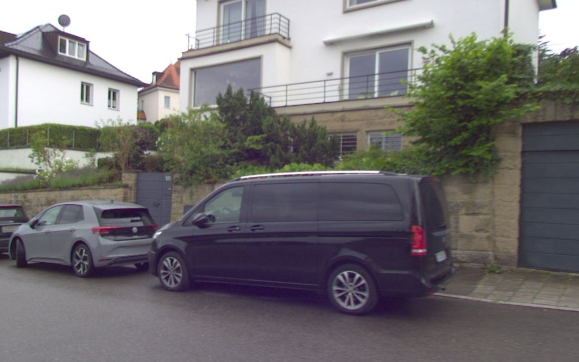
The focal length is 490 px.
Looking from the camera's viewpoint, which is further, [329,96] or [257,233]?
[329,96]

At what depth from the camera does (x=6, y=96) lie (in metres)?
30.5

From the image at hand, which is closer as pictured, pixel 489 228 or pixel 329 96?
pixel 489 228

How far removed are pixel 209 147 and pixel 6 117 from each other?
78.1 feet

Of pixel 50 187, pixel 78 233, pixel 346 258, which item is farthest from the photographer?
pixel 50 187

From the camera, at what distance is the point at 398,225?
6.34 meters

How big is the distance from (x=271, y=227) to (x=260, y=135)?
7.16m

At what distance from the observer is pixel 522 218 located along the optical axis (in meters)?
9.89

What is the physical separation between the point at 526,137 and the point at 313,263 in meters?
5.46

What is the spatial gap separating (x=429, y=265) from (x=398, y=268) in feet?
1.21

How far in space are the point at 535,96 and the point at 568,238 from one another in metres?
2.60

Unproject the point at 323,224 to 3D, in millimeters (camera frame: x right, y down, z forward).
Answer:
(444, 578, 6751)

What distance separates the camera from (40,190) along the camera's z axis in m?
18.0

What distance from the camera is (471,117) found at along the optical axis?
10.4 meters

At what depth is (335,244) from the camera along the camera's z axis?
22.0ft

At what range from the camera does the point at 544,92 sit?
9555 millimetres

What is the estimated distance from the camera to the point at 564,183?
964 centimetres

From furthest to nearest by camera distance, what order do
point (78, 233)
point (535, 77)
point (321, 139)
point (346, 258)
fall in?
point (321, 139) > point (535, 77) > point (78, 233) > point (346, 258)

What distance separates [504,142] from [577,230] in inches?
78.6

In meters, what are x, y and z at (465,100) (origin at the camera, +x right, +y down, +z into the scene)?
(3.36, -1.52, 9.95)

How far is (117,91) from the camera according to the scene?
125 ft

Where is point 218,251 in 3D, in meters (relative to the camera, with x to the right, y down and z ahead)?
(-1.11, 1.06, 7.52)

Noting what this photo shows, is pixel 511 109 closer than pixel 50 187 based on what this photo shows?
Yes
